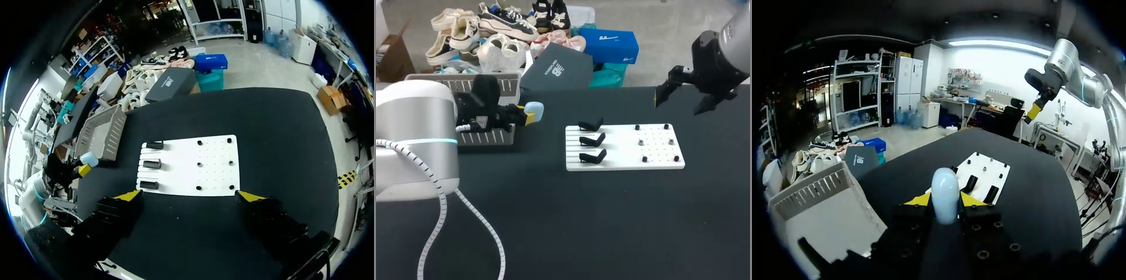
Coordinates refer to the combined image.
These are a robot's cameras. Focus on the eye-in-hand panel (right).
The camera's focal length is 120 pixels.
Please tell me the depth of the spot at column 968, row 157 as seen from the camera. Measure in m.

~0.45 m

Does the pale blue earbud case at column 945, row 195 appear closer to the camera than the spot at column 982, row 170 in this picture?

yes

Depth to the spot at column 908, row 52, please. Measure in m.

~3.08 m

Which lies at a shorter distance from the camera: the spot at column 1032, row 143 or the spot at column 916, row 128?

the spot at column 1032, row 143

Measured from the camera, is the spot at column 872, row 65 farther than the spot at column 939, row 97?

no

